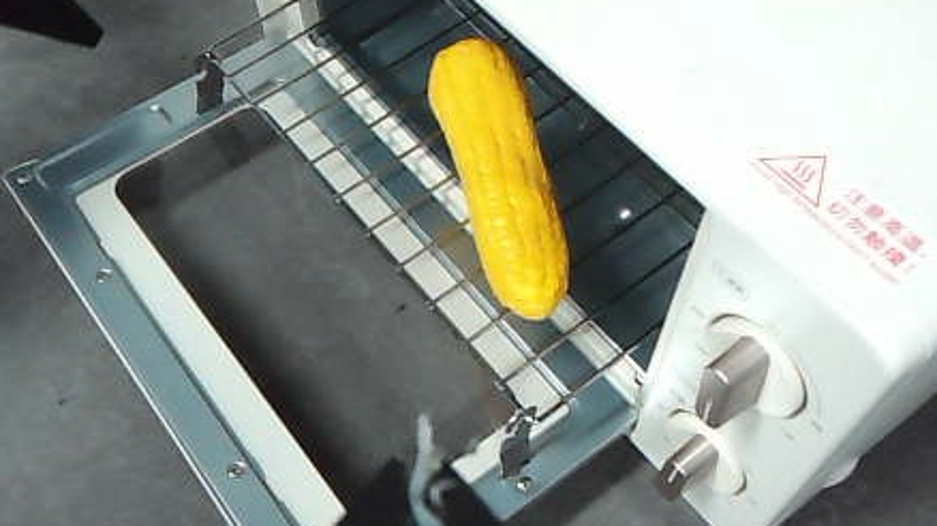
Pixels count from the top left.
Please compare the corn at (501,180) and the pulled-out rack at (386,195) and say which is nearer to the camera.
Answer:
The corn.
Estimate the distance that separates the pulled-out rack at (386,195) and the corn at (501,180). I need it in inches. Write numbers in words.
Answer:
Five inches.
